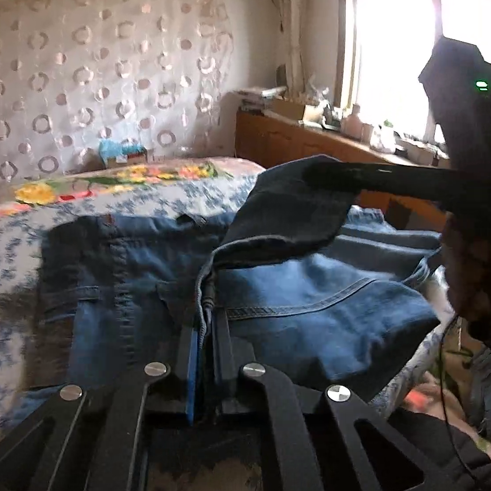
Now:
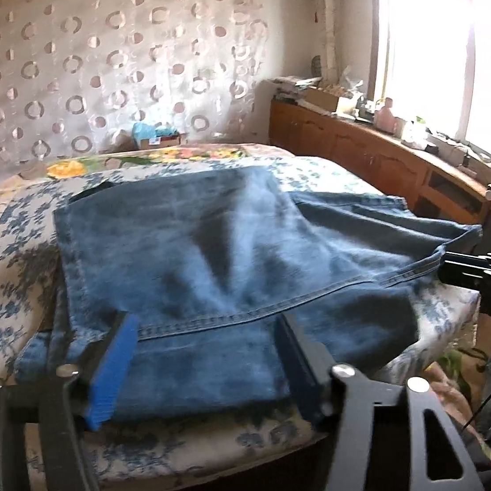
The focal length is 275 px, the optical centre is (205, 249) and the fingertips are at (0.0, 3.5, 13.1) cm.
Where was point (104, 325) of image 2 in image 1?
[98, 378]
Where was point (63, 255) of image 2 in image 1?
[44, 300]
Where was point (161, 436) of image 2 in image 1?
[170, 489]
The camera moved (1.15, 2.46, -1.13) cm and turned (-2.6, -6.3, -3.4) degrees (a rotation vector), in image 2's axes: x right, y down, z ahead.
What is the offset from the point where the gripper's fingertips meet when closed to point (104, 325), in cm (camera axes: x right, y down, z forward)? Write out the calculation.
In image 1: (98, 378)
Lens distortion: too large to triangulate
Depth ≈ 17.9 cm
Right of the camera ≈ -7.1 cm
Down from the camera ≈ 5.4 cm
Offset = (right, down, depth) - fingertips = (-7.1, 5.4, 17.9) - (0.0, 3.5, 13.1) = (-7.1, 1.9, 4.8) cm
If I closed now, would that point be between the fingertips? no
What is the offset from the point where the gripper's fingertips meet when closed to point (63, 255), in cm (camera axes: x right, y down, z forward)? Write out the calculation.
In image 1: (44, 300)
Lens distortion: too large to triangulate
Depth ≈ 22.5 cm
Right of the camera ≈ -12.8 cm
Down from the camera ≈ 0.6 cm
Offset = (right, down, depth) - fingertips = (-12.8, 0.6, 22.5) - (0.0, 3.5, 13.1) = (-12.8, -2.9, 9.4) cm
If I closed now, would that point be between the fingertips? no
